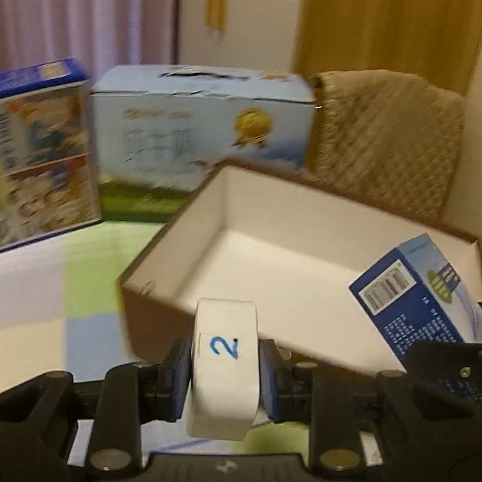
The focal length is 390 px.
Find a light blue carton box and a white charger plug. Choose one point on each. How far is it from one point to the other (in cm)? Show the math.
Light blue carton box: at (205, 130), depth ≈ 46.0 cm
White charger plug: at (224, 365), depth ≈ 13.6 cm
Difference across the image ≈ 19.0 cm
Depth difference = 46.0 - 13.6 = 32.4 cm
Distance = √(difference across the image² + depth difference²) = √(19.0² + 32.4²) = 37.6 cm
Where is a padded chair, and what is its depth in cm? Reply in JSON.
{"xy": [388, 139], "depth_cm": 69.6}
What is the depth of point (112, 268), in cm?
48.9
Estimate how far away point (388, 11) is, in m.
0.57
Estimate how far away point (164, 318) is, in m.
0.32
